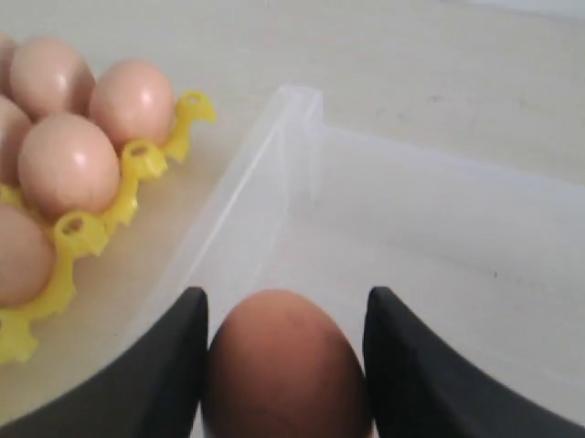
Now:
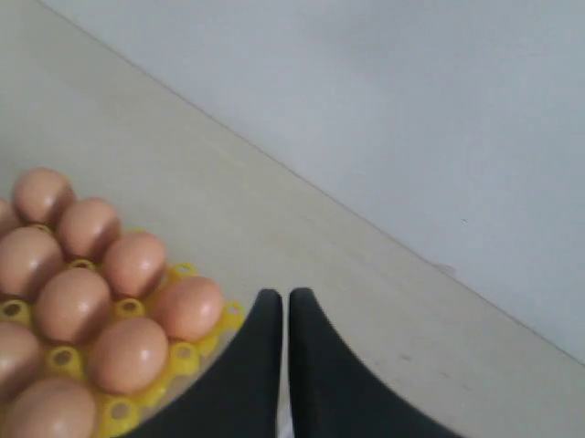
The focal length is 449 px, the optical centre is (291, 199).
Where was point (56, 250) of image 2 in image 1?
out of view
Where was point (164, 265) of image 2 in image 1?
[88, 71]
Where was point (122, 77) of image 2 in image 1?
out of view
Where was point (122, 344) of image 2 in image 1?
[41, 147]
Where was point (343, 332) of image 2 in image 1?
[348, 103]
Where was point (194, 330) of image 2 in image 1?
[142, 125]
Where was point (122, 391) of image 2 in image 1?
[67, 202]
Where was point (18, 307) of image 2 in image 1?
out of view
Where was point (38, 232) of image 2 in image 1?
out of view
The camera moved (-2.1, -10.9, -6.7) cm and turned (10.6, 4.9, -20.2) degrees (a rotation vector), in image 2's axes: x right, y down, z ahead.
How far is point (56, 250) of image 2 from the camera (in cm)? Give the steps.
Match in image 1: out of view, so can't triangulate
Depth: about 29.6 cm
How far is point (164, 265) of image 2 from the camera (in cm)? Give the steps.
Match in image 1: (88, 71)
Lens distortion: small
With the camera's turn undone = (88, 71) rotated by (-10.6, -4.9, 20.2) degrees = (95, 85)
Disparity in y = 85 - 265 = -180 px
Pixels from centre = 85 - 199 = -114 px
Depth = (focal length * move down - pixels from centre * move ahead) / disparity = (449 * (-10.9) - (-114) * (-6.7)) / (-180) = (-4894.1 - 763.8) / (-180) = -5657.9 / (-180) = 31.4 cm
